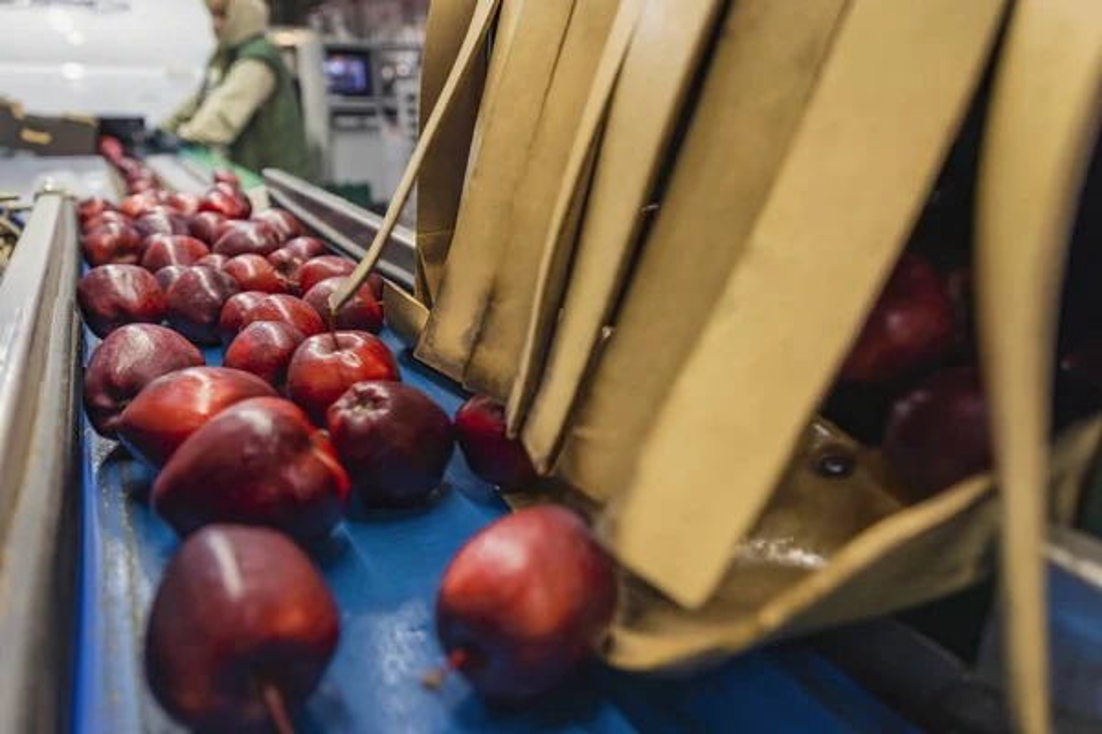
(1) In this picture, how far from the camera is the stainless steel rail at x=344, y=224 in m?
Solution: about 0.874 metres
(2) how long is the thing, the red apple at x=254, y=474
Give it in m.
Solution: about 0.084 metres
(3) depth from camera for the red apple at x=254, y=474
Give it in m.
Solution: about 0.431 metres
